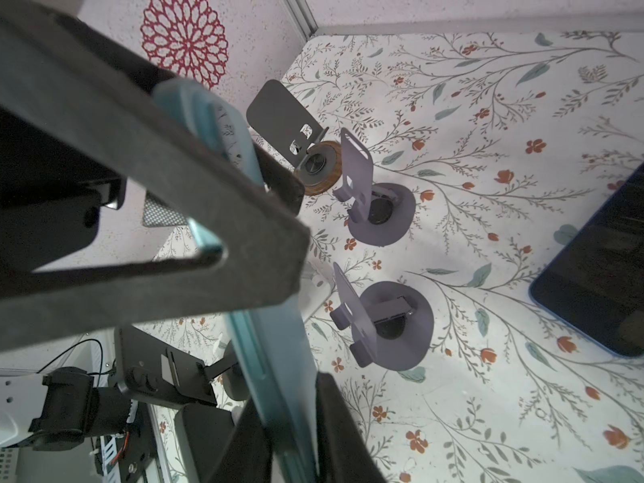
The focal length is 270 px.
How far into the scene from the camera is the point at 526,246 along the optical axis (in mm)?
269

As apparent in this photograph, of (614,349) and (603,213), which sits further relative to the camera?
(603,213)

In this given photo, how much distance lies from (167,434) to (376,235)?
0.403 metres

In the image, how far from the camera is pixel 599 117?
281mm

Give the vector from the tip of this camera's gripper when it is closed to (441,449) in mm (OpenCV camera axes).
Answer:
(110, 115, 147)

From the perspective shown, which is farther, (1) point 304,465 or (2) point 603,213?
(2) point 603,213

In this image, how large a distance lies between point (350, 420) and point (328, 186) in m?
0.354

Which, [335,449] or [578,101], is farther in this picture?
[578,101]

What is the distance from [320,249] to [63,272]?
1.108 ft

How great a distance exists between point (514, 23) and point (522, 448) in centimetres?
44.9

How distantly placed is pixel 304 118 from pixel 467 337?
12.02 inches

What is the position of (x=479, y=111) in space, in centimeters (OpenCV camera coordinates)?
(18.7, -14.7, 34.1)

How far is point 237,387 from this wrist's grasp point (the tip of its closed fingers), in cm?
30.8

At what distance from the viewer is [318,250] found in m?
0.375

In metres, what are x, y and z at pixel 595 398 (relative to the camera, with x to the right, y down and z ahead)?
(0.194, 0.105, 0.216)

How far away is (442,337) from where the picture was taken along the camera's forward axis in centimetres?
27.2

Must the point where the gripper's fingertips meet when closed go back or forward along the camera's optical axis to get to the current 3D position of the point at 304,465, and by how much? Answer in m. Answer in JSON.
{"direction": "back", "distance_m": 0.024}

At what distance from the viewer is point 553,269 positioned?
24.8 cm

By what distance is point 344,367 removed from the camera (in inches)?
11.93

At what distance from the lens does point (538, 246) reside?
265 mm

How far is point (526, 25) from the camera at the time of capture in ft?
1.176

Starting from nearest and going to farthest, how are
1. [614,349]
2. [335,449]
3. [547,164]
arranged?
[335,449], [614,349], [547,164]

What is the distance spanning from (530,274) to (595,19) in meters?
0.295

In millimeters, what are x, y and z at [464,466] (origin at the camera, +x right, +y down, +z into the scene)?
(112, 168, 233)

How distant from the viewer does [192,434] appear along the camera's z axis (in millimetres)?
155

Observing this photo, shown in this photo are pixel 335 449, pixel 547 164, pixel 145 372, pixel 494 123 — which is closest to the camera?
pixel 335 449

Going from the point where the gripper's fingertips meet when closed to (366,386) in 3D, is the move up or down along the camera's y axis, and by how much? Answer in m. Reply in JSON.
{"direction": "down", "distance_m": 0.090}
